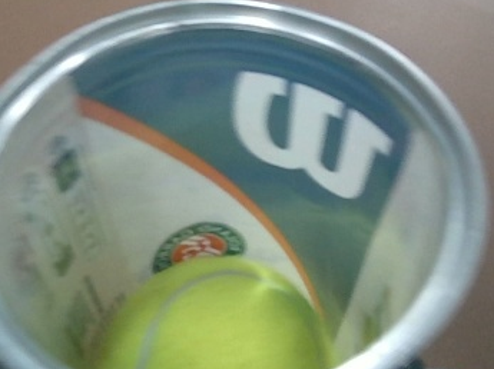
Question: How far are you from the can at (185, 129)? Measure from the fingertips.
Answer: 65mm.

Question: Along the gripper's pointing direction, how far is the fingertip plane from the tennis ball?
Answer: 5mm.

